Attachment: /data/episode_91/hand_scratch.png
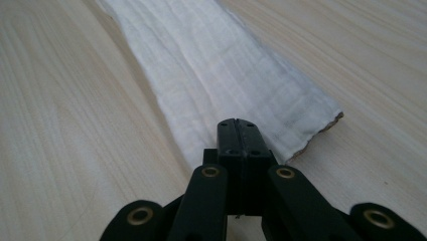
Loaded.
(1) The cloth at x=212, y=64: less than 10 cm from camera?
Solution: No.
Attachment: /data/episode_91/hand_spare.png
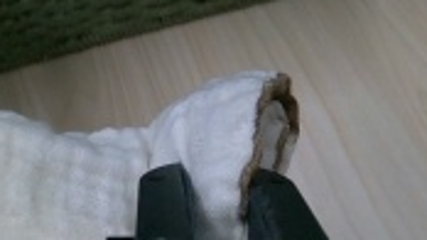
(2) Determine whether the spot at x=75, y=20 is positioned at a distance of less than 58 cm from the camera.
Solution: Yes.
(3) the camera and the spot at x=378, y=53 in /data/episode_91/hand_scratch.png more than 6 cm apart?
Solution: Yes.
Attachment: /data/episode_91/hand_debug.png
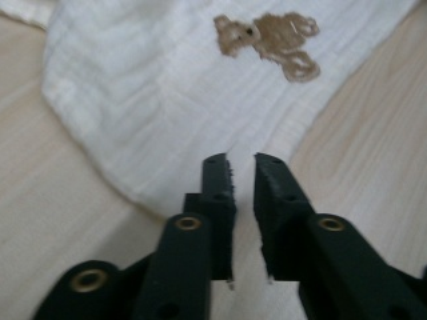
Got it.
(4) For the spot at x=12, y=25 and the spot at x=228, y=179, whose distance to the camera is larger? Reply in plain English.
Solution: It would be the spot at x=12, y=25.
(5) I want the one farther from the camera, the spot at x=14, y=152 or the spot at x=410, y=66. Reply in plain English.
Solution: The spot at x=410, y=66.
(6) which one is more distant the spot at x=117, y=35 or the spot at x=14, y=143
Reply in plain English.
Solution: I think the spot at x=117, y=35.
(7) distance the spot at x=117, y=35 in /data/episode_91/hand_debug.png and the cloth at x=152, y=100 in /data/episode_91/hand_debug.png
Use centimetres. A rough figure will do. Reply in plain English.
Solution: ~5 cm
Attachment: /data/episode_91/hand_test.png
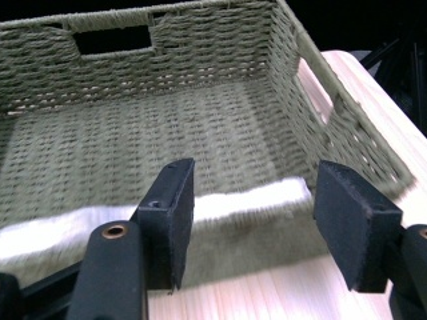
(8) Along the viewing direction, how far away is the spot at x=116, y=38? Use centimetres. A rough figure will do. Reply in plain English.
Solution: It's 36 cm away.
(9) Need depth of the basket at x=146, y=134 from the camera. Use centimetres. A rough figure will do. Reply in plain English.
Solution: Maybe 35 cm.
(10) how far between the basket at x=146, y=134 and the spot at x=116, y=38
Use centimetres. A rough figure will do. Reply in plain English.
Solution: About 12 cm, straight-line.
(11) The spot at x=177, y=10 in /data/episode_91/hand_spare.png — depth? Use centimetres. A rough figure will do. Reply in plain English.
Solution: I'd say 31 cm.
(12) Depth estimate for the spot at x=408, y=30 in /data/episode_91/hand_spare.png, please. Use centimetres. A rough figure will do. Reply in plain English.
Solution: That's 31 cm.
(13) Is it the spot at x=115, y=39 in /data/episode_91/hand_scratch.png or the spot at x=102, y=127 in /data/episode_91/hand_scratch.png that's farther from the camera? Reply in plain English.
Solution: The spot at x=115, y=39 in /data/episode_91/hand_scratch.png is the more distant one.
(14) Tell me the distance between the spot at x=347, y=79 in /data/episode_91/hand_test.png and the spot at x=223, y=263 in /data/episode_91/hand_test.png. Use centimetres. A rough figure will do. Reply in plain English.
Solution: Looks like 31 cm.
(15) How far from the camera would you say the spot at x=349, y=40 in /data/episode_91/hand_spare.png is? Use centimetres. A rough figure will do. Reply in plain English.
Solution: It's about 31 cm away.
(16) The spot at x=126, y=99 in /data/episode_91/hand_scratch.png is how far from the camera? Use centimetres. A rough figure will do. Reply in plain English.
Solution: Roughly 14 cm.
